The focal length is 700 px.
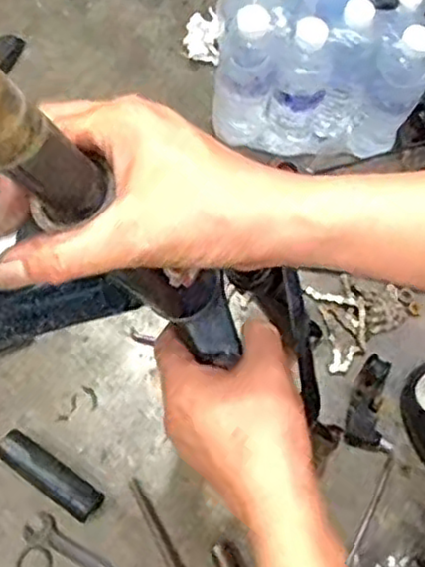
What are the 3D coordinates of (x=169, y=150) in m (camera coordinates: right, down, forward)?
(-0.019, -0.059, 0.306)

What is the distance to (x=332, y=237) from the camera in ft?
1.001

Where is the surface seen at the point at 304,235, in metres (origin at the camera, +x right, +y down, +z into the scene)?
(0.041, -0.021, 0.306)

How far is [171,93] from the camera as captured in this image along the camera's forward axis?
96.5 centimetres

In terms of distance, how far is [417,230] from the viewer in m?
0.298

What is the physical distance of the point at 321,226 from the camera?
303 millimetres

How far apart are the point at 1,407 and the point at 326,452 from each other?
352 mm

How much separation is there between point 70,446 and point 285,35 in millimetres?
490

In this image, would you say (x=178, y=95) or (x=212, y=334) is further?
(x=178, y=95)

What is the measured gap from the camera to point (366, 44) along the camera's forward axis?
0.711m

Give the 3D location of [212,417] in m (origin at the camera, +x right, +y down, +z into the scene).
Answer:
(0.000, 0.074, 0.405)

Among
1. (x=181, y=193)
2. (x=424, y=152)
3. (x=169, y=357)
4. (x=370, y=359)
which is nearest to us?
(x=181, y=193)

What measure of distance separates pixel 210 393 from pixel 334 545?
0.103 m

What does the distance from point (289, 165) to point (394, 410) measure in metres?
0.332

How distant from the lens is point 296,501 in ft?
1.241

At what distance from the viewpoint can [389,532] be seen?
2.443 feet

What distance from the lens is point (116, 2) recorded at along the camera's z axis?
94.3cm

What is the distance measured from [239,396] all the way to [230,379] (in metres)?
0.013

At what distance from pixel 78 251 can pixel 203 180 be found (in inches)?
2.40

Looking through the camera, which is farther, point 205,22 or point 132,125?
point 205,22

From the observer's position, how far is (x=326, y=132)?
0.886m

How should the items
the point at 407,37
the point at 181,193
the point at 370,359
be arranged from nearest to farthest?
1. the point at 181,193
2. the point at 407,37
3. the point at 370,359
